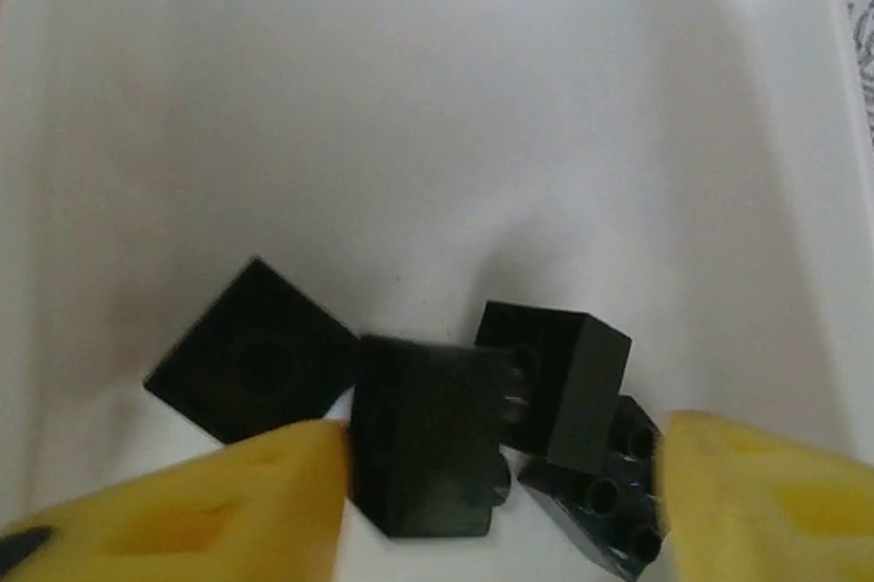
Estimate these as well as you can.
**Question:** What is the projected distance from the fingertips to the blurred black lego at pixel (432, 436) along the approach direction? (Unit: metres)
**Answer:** 0.007 m

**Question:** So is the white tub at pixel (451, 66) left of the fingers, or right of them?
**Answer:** Left

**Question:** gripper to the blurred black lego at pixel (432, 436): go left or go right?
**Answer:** Left

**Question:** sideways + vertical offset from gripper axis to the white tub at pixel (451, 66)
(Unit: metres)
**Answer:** 0.013 m left and 0.025 m up

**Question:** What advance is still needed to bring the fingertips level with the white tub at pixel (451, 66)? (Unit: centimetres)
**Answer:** 11.2 cm

